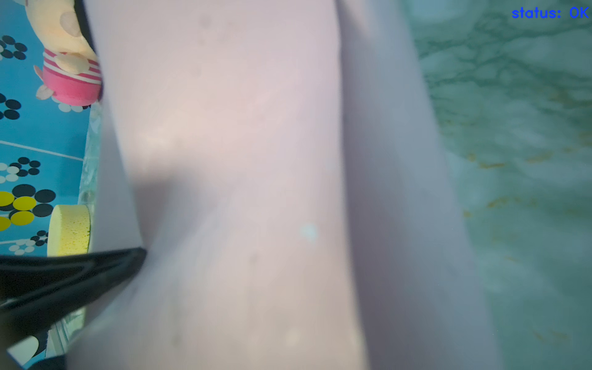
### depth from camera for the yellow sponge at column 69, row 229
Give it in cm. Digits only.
34.8

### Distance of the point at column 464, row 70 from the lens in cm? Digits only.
9.5

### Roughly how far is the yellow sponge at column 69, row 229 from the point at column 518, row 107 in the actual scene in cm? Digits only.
56.5

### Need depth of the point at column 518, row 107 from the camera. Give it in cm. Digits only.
8.4

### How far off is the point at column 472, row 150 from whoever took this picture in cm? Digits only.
9.1

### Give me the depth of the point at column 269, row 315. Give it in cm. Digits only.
9.6

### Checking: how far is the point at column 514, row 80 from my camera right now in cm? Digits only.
8.6

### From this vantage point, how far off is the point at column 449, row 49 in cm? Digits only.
9.9

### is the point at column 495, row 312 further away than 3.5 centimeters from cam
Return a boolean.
True

